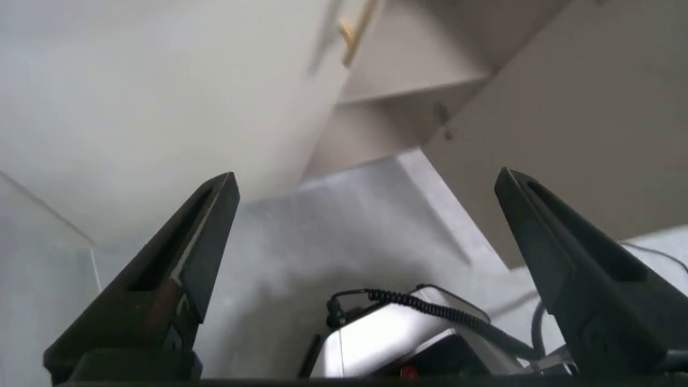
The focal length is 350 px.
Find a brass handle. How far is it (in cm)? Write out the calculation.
Location: (352, 33)
Opposite edges: (339, 22), (363, 34)
Size in pixels = sqrt((363 - 339)^2 + (34 - 22)^2) = 27 px
Physical size: about 2.5 cm
Distance = focal length * physical size / size in pixels = 350 * 2.5 / 27 = 32.4 cm
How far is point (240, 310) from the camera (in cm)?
77.2
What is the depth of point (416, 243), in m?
0.98
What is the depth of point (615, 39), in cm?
51.0
